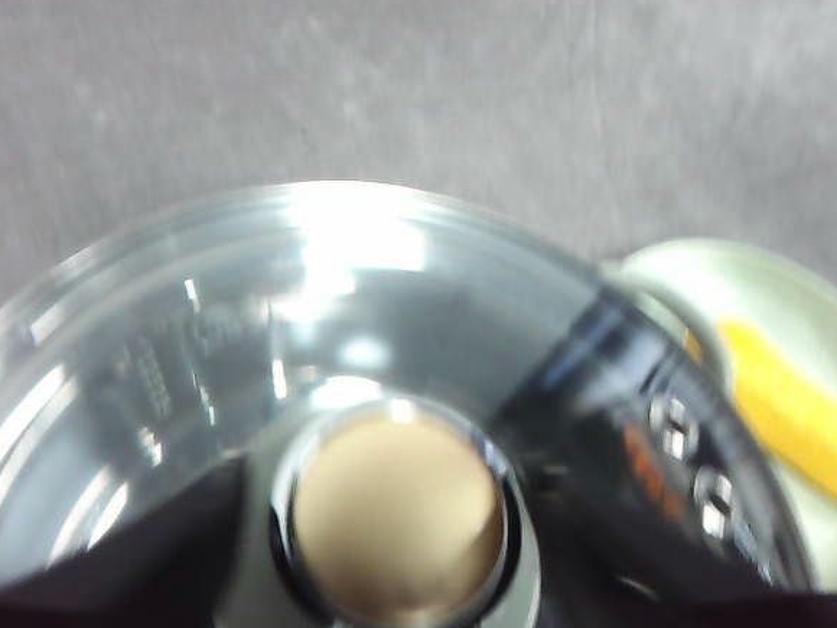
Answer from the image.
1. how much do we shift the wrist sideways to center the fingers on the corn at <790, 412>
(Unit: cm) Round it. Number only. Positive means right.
+20
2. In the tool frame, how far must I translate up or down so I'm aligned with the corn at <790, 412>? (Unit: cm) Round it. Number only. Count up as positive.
-8
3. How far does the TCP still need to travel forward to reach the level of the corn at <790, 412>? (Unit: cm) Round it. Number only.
19
